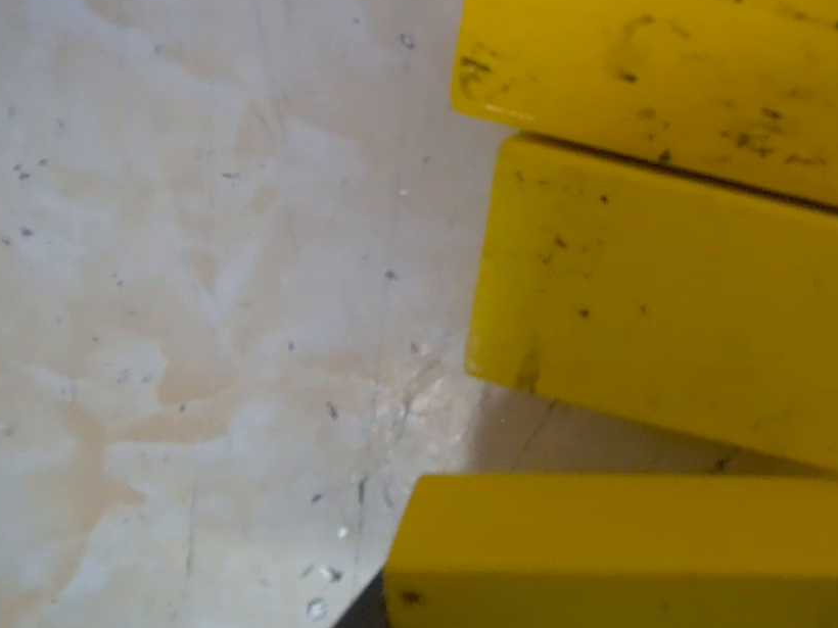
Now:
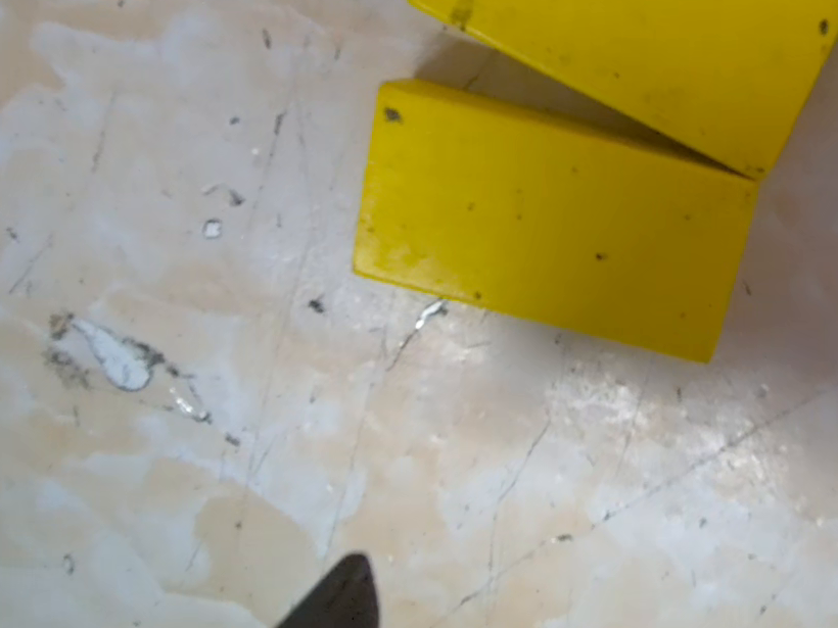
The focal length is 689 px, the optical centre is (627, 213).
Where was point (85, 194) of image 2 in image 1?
[185, 599]
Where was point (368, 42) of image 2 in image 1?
[436, 389]
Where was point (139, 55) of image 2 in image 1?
[210, 454]
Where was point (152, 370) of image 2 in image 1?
out of view
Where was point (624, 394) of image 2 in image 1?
out of view
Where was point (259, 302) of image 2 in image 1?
out of view
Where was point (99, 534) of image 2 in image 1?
out of view
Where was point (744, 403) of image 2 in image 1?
out of view
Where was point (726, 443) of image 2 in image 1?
out of view
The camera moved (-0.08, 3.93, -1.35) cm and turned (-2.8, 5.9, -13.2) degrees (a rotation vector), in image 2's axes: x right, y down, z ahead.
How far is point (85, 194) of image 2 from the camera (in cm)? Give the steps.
In image 1: (185, 599)
Lens distortion: small, but non-square pixels can throw off triangulation
Depth ≈ 12.5 cm
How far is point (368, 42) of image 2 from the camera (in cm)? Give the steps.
In image 1: (436, 389)
Lens distortion: small, but non-square pixels can throw off triangulation
Depth ≈ 11.8 cm
